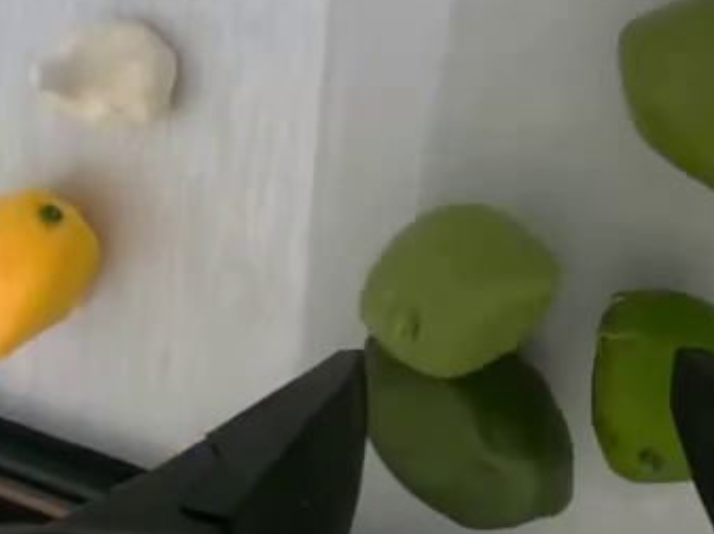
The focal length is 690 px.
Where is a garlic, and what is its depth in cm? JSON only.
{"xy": [106, 75], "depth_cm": 21.7}
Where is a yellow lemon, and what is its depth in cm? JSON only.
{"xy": [9, 261], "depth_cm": 23.2}
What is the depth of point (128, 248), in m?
0.258
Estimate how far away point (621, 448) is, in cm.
18.9
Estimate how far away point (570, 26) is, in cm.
19.0
